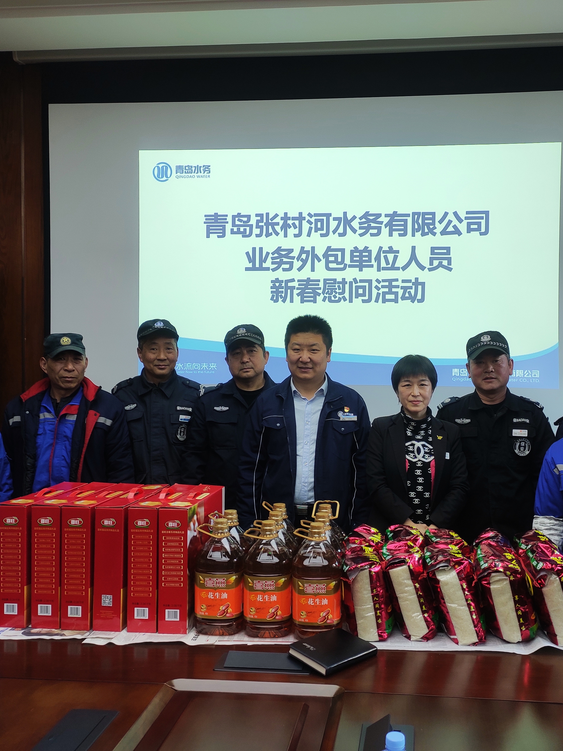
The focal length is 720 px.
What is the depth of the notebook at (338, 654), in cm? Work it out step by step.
Edges: (289, 652), (377, 649)
Actual span ≈ 25.0 cm
Apparent span = √((377 - 289)² + (652 - 649)²) = 88 px
Distance = focal length · actual span / apparent span = 720 · 25.0 / 88 = 204.5 cm
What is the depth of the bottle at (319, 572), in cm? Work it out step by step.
Edges: (316, 521), (316, 633)
Actual span ≈ 34.5 cm
Apparent span = 633 - 521 = 112 px
Distance = focal length · actual span / apparent span = 720 · 34.5 / 112 = 221.8 cm
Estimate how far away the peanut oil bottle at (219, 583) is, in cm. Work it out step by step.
Edges: (220, 517), (218, 635)
Actual span ≈ 36.6 cm
Apparent span = √((220 - 218)² + (635 - 517)²) = 118 px
Distance = focal length · actual span / apparent span = 720 · 36.6 / 118 = 223.3 cm
